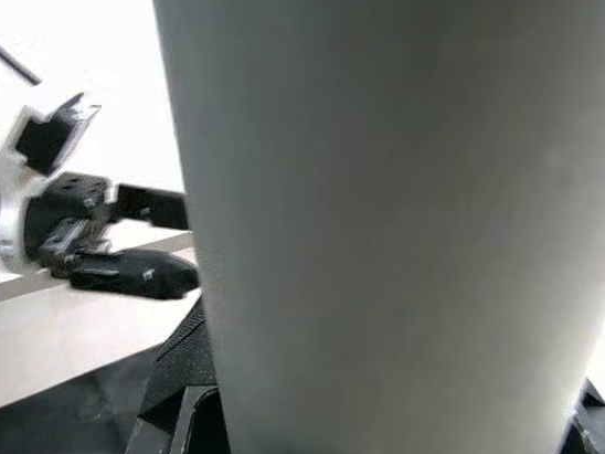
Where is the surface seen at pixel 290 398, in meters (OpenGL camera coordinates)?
(-0.001, -0.020, -0.051)

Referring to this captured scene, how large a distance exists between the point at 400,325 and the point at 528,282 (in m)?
0.012

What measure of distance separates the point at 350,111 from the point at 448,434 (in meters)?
0.038

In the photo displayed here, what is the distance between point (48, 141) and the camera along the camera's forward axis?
0.705 feet

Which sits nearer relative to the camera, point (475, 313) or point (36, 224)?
point (475, 313)

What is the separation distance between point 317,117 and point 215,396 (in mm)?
45

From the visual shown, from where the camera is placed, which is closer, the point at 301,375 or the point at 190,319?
the point at 301,375

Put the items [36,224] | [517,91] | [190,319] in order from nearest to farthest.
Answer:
[517,91] → [190,319] → [36,224]

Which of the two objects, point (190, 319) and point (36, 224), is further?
point (36, 224)

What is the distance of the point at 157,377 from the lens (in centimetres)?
7.1

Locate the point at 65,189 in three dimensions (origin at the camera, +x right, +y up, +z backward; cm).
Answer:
(-12.3, 1.9, -22.9)

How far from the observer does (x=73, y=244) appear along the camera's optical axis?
0.220m

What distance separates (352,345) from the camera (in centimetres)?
4.3

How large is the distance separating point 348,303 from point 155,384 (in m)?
0.043

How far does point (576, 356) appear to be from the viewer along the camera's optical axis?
0.050 meters

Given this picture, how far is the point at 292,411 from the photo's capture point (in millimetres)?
52

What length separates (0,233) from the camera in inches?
8.74

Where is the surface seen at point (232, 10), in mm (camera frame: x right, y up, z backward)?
(-6, 17, -35)

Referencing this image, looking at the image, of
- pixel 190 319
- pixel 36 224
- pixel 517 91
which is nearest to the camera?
pixel 517 91

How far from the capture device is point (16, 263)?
22.7 cm

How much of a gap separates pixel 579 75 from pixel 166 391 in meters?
0.063

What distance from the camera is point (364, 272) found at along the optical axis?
3.9cm

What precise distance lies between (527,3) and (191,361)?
61 mm
